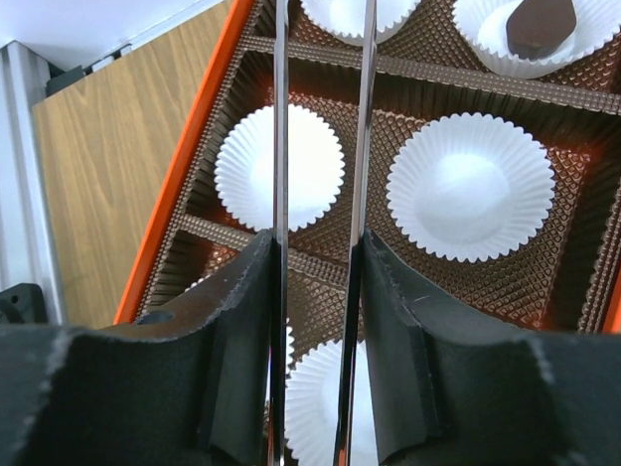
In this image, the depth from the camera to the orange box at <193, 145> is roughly 20.3 cm.
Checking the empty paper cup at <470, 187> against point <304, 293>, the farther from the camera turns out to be point <304, 293>.
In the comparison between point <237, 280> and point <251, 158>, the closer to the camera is point <237, 280>.
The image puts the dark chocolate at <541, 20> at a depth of 19.2 cm.
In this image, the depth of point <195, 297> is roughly 8.1 cm.
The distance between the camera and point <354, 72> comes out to 19.7 cm.
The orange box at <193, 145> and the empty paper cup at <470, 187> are 13.9 cm apart.
